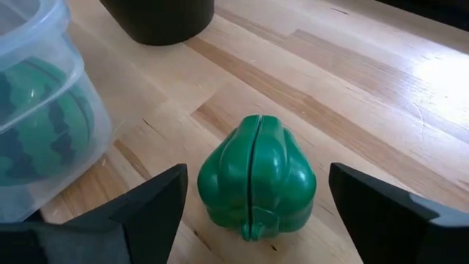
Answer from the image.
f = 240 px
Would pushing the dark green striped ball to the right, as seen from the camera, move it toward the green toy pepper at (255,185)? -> yes
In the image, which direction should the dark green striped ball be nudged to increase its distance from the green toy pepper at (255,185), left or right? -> left
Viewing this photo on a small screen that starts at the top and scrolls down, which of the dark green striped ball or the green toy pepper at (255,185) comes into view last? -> the green toy pepper
